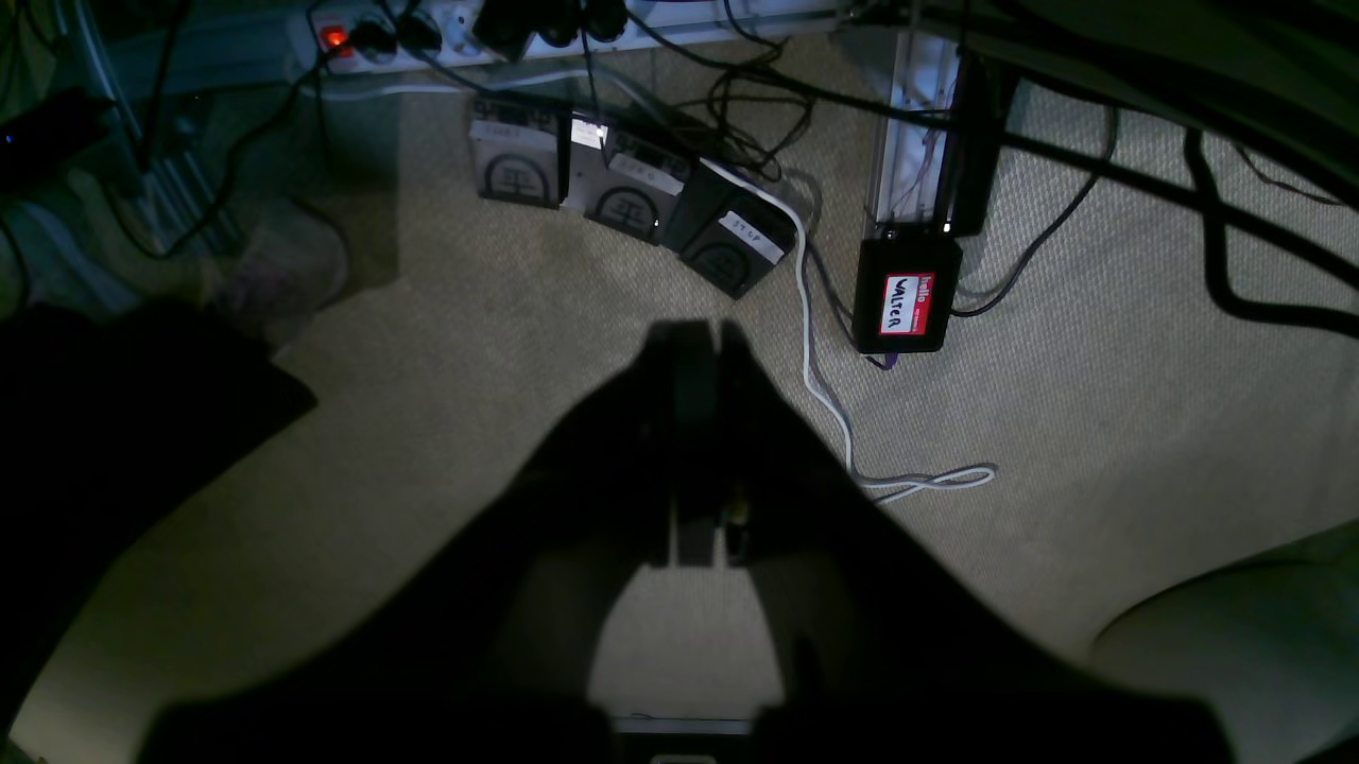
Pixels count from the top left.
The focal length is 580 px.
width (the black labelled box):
0.108 m
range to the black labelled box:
0.672 m
